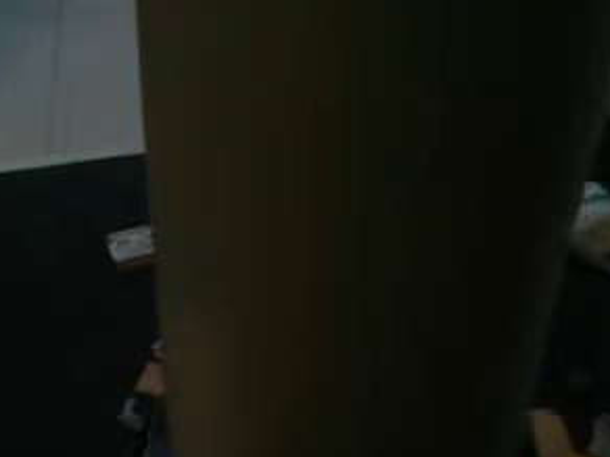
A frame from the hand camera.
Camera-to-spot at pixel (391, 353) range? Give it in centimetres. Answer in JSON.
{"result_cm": 6}
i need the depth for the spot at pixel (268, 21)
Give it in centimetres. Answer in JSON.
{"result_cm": 5}
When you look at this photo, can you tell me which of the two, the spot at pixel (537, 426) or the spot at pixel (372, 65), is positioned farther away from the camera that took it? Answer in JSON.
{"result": "spot at pixel (537, 426)"}
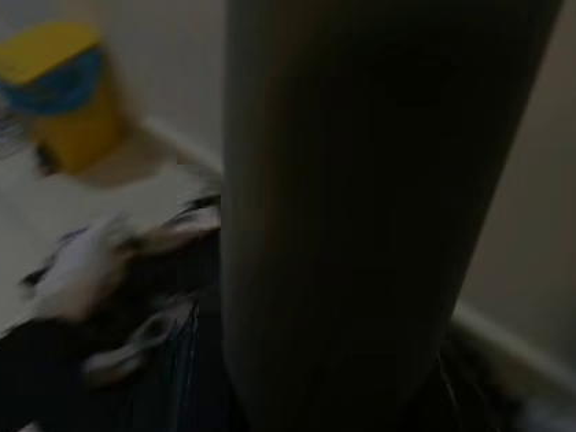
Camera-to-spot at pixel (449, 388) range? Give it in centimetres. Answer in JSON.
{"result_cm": 7}
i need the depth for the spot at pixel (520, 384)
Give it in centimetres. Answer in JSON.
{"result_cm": 72}
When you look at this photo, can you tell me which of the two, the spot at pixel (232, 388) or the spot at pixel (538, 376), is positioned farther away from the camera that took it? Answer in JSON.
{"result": "spot at pixel (538, 376)"}
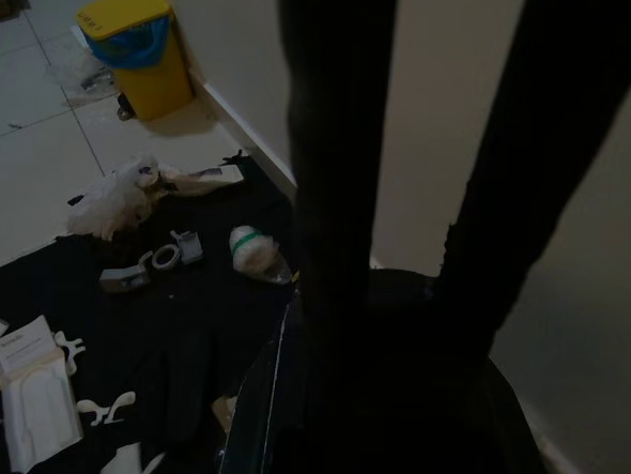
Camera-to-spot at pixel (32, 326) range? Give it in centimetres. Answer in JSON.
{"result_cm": 78}
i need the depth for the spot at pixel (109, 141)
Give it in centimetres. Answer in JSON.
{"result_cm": 112}
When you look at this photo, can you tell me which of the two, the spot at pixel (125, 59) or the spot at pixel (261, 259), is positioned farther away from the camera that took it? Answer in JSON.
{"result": "spot at pixel (125, 59)"}
